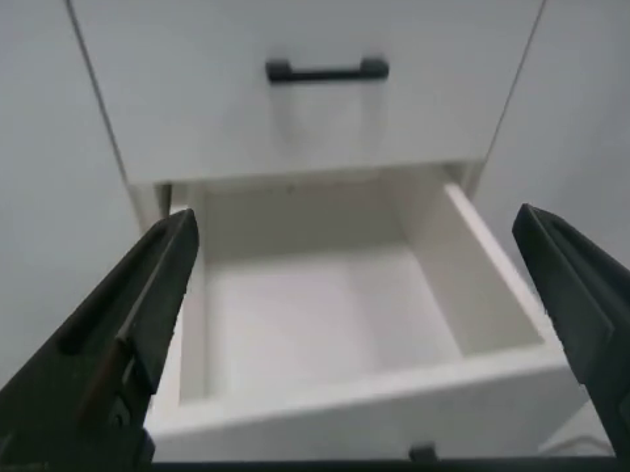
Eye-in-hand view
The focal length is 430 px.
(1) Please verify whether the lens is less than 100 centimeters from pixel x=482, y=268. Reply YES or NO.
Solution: YES.
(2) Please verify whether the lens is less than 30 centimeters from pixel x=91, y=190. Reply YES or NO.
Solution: NO.
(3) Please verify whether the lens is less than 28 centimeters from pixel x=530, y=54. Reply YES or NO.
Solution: NO.
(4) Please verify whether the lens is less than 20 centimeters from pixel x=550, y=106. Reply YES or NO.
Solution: NO.
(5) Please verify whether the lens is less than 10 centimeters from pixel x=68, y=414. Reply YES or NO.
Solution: YES.
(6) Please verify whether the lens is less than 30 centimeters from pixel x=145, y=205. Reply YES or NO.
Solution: NO.
